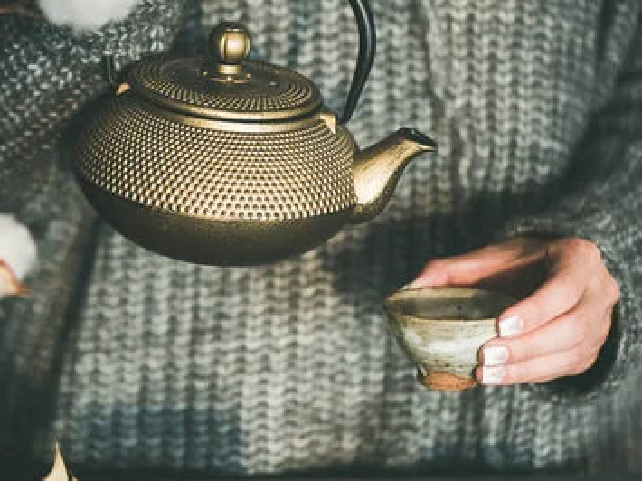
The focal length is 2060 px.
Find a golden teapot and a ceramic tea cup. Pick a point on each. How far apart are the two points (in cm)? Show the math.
Golden teapot: pixel (237, 147), depth ≈ 101.1 cm
Ceramic tea cup: pixel (445, 330), depth ≈ 106.8 cm
Offset across the image ≈ 14.1 cm
Depth offset = 106.8 − 101.1 = 5.7 cm
Total distance = √(offset across the image² + depth offset²) = √(14.1² + 5.7²) = 15.2 cm
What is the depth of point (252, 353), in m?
1.307
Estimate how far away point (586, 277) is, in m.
1.160
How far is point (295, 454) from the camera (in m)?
1.315
